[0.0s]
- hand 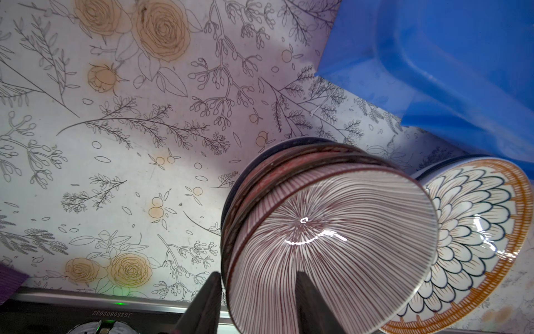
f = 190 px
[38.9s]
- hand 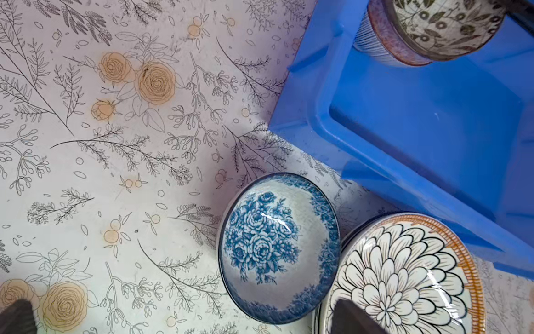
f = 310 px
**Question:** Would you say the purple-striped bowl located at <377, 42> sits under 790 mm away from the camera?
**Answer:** Yes

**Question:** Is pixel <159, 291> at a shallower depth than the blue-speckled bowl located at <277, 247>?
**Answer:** Yes

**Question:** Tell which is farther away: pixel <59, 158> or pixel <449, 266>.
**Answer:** pixel <449, 266>

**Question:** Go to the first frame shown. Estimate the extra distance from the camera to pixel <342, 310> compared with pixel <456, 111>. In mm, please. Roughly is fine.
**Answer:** 32

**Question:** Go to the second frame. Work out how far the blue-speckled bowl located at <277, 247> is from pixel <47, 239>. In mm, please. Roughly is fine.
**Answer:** 214

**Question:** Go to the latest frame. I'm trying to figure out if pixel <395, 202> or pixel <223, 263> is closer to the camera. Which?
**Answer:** pixel <223, 263>

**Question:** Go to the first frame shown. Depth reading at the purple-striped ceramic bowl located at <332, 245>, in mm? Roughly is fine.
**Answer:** 142

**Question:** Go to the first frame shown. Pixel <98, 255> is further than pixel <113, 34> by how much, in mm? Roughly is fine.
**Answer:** 42

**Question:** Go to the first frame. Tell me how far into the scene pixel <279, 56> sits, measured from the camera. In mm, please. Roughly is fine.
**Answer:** 157

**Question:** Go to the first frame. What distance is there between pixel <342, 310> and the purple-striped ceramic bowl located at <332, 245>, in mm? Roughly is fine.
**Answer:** 39

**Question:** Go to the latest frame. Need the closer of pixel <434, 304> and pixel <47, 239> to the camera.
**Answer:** pixel <47, 239>

